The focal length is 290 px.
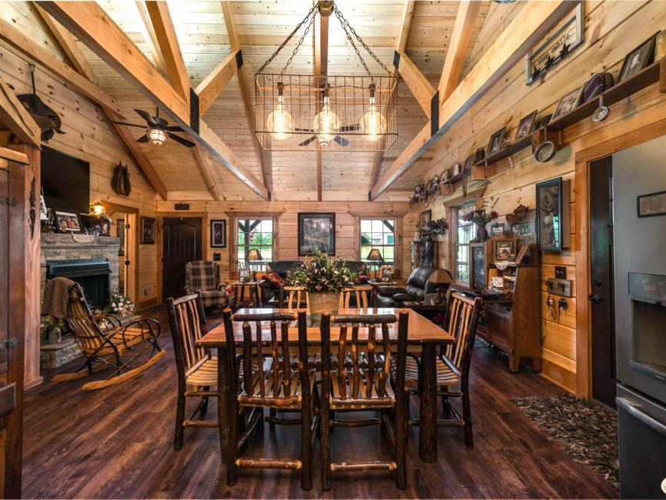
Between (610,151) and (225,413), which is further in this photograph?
(610,151)

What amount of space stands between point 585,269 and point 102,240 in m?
6.21

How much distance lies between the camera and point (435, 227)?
5.61 m

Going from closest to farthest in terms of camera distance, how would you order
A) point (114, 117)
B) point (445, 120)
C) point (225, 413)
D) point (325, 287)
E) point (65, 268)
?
1. point (225, 413)
2. point (325, 287)
3. point (445, 120)
4. point (65, 268)
5. point (114, 117)

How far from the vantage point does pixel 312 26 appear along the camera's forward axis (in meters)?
3.69

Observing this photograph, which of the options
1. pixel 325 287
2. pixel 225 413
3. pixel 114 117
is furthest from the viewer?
pixel 114 117

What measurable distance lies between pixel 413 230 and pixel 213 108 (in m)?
5.10

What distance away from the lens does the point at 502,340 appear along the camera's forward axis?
124 inches

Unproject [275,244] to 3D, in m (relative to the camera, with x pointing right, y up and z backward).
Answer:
(-1.46, 0.13, -7.27)

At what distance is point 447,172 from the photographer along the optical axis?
16.0 feet

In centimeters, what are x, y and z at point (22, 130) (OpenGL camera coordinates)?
(-263, 101, -242)

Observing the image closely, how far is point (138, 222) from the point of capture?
6.21 m

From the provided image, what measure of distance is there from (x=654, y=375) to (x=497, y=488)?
3.28 feet

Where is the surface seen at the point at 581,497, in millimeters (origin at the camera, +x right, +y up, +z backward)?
(1282, -1277, -1539)

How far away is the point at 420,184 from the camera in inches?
261

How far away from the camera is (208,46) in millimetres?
4097

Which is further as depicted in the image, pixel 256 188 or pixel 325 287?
pixel 256 188

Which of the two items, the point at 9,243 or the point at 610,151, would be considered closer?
the point at 9,243

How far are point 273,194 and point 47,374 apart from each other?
5.22 meters

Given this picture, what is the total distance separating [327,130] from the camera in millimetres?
2584

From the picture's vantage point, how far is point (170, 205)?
278 inches

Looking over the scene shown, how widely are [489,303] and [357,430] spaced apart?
1.89m

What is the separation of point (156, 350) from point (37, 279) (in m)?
1.49
